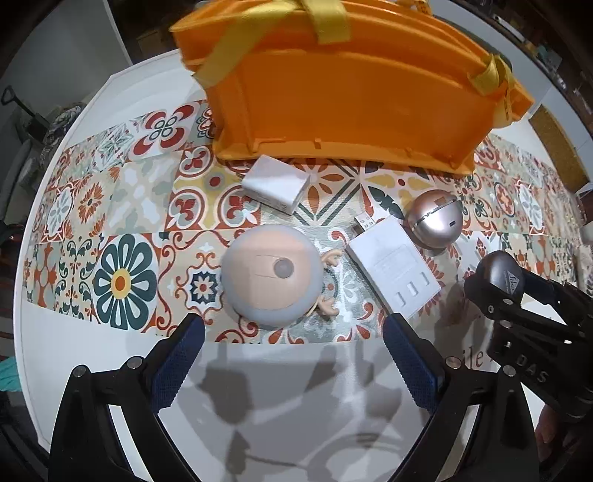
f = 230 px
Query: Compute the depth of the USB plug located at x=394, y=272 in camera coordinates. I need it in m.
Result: 0.160m.
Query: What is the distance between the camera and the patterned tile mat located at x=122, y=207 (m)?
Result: 0.193m.
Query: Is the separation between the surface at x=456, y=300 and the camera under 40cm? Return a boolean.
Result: True
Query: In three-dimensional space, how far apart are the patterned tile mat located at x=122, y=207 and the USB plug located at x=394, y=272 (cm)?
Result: 27.2cm.
